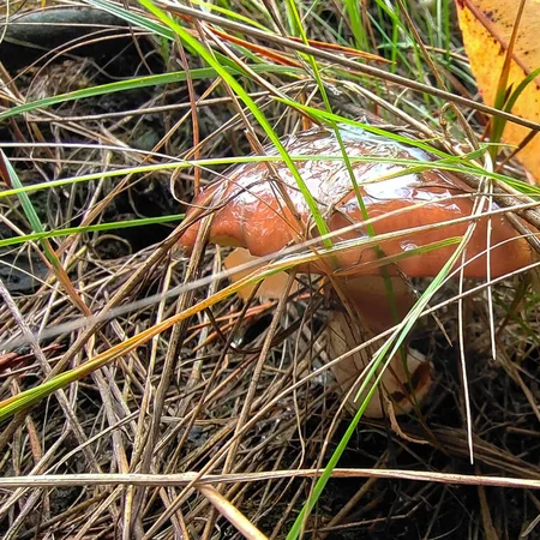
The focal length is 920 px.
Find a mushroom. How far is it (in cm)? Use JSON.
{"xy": [370, 263], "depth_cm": 18.4}
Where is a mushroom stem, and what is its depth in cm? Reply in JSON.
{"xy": [375, 322], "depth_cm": 23.2}
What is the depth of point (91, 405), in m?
0.244
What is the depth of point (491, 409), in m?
0.246
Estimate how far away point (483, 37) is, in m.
0.229
